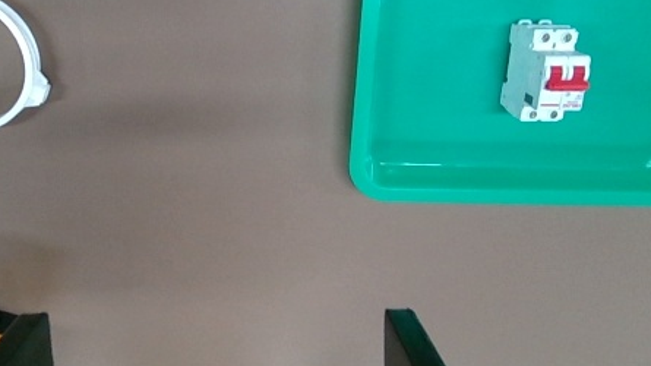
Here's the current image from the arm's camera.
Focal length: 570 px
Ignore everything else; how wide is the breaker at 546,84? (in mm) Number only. 64
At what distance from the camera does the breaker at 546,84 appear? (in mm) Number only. 432
